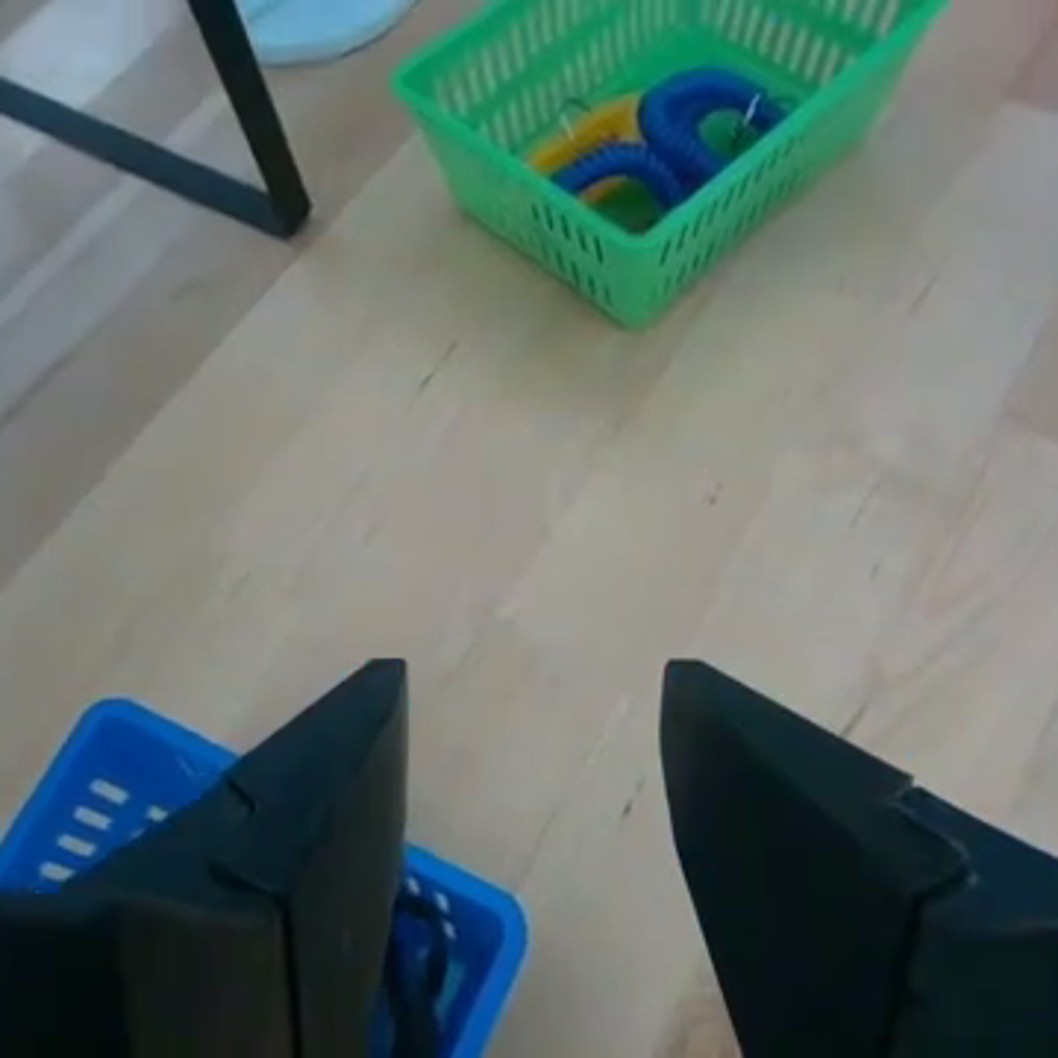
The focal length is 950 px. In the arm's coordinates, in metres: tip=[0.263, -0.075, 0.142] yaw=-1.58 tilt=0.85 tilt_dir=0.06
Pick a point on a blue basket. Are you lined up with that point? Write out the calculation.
Blue basket: at (136, 765)
Spot straight below the gripper: (536, 895)
Offset right in the picture ~ -0.096 m
Offset up in the picture ~ 0.027 m
Picture right, in the arm's axes = (cos(yaw), sin(yaw)) = (cos(-1.58), sin(-1.58)) = (-0.009, -1.000)
Picture up, in the arm's axes = (-sin(yaw), cos(yaw)) = (1.000, -0.009)
Move = offset right * picture right + offset up * picture up = -0.096 * (-0.009, -1.000) + 0.027 * (1.000, -0.009) = (0.028, 0.096) m
Goal = tip + move = (0.263, -0.075) + (0.028, 0.096) = (0.291, 0.021) m
Distance to move = sqrt(0.028**2 + 0.096**2) = 0.100 m
Lined up (within 0.02 m)? 0.100 >= 0.02, so no
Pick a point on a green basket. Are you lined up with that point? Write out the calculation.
Green basket: at (542, 57)
Spot straight below the gripper: (536, 895)
Offset right in the picture ~ 0.016 m
Offset up in the picture ~ 0.278 m
Picture right, in the arm's axes = (cos(yaw), sin(yaw)) = (cos(-1.58), sin(-1.58)) = (-0.009, -1.000)
Picture up, in the arm's axes = (-sin(yaw), cos(yaw)) = (1.000, -0.009)
Move = offset right * picture right + offset up * picture up = 0.016 * (-0.009, -1.000) + 0.278 * (1.000, -0.009) = (0.278, -0.019) m
Goal = tip + move = (0.263, -0.075) + (0.278, -0.019) = (0.541, -0.094) m
Distance to move = sqrt(0.278**2 + (-0.019)**2) = 0.279 m
Lined up (within 0.02 m)? 0.279 >= 0.02, so no
